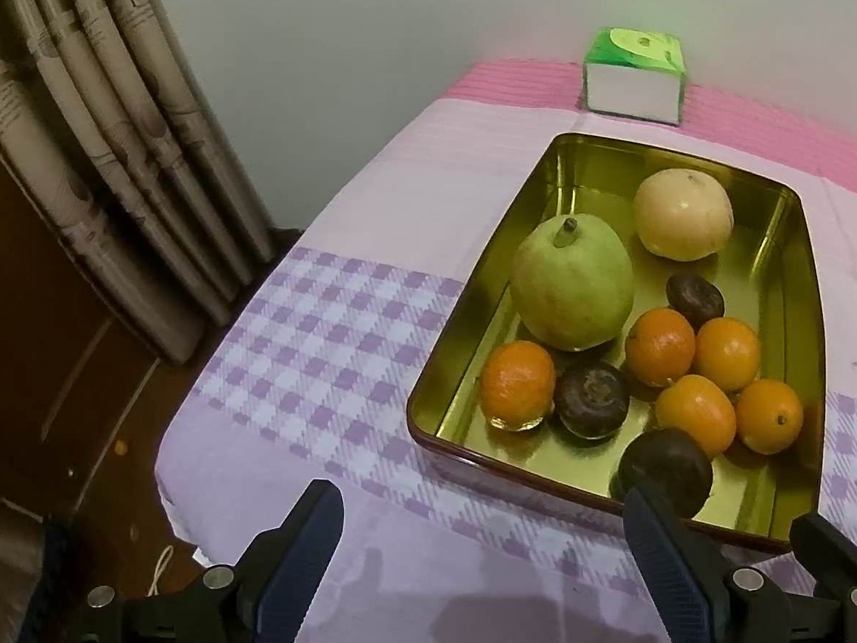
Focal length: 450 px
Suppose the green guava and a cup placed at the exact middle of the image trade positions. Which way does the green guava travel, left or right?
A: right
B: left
B

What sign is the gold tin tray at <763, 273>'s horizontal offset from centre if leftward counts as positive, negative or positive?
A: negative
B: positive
A

